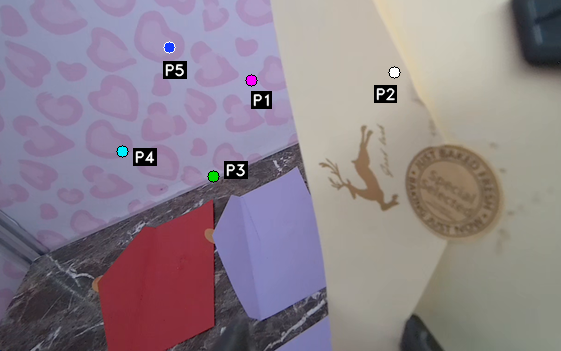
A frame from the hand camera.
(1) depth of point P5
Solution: 51.5cm.
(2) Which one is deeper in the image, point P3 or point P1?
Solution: Point P3.
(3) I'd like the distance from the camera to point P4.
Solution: 60.7cm.
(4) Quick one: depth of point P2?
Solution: 7.8cm.
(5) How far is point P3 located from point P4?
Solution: 16.4cm.
